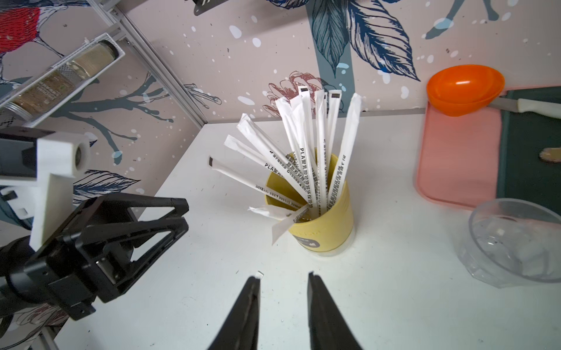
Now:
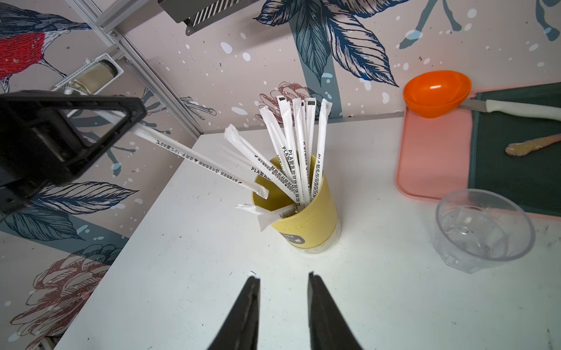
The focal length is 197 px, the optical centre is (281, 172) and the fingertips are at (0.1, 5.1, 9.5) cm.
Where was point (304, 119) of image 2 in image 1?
[325, 114]
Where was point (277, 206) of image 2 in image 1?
[290, 207]
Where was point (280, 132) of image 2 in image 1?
[294, 127]
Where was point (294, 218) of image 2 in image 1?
[313, 223]
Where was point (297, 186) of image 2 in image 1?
[310, 185]
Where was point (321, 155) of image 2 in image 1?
[347, 157]
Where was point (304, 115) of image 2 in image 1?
[325, 109]
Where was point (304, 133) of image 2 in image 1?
[325, 129]
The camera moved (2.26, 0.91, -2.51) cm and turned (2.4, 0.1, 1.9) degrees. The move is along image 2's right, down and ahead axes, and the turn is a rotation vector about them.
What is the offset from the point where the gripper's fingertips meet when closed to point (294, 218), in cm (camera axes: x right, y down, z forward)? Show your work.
In image 1: (313, 223)
Lens distortion: small
Without the rotation = (313, 223) rotated by (-2.4, -0.1, -1.9) degrees = (315, 231)
Parallax in x = 315 - 294 = 21 px
Pixels from centre = 315 - 281 = 34 px
Depth = (focal length * move right - pixels from centre * move ahead) / parallax = (197 * 2.26 - 34 * (-2.51)) / 21 = (445.22 - (-85.34)) / 21 = 530.56 / 21 = 25.3 cm
Right of the camera ≈ 1.7 cm
Down from the camera ≈ 5.5 cm
Offset = (right, down, depth) - fingertips = (1.7, 5.5, 25.3) - (0.1, 5.1, 9.5) = (1.6, 0.4, 15.8) cm
If I closed now, would that point be between the fingertips? no
